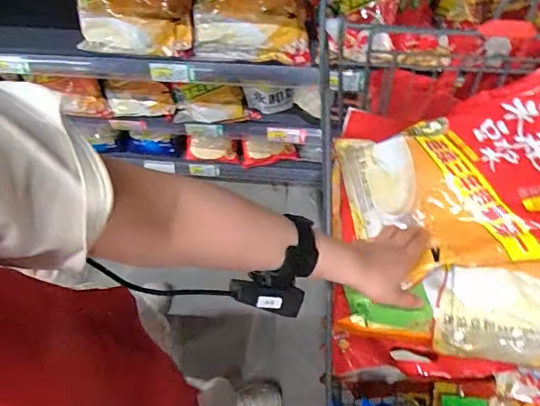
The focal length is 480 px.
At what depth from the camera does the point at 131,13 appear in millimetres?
944

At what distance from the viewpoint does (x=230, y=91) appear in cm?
114.8

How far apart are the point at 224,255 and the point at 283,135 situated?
843 millimetres

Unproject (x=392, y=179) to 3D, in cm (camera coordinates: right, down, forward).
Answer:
(17.3, -3.3, 66.9)

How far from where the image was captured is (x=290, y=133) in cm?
122.2

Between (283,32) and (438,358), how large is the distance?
63.7 centimetres

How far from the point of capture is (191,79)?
1001 mm

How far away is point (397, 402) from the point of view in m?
0.814

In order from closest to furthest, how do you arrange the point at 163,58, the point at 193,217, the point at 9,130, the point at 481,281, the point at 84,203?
the point at 9,130 < the point at 84,203 < the point at 193,217 < the point at 481,281 < the point at 163,58

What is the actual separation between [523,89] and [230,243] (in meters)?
0.499

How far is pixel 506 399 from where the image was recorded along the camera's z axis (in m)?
0.626

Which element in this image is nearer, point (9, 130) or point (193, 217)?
point (9, 130)

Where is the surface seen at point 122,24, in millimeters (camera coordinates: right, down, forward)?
(-298, -360, 967)

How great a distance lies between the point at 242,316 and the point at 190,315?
6.34 inches

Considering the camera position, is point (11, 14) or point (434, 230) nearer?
point (434, 230)

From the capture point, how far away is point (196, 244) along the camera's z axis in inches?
15.30

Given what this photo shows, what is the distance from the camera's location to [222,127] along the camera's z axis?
4.049 feet

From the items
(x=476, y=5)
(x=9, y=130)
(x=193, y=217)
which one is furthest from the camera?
(x=476, y=5)

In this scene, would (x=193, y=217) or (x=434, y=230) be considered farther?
(x=434, y=230)

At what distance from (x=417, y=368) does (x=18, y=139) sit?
0.603 meters

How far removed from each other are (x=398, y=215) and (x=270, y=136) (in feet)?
2.093

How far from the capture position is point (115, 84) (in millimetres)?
1205

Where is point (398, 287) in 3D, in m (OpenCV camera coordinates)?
(0.145, 0.096, 0.539)
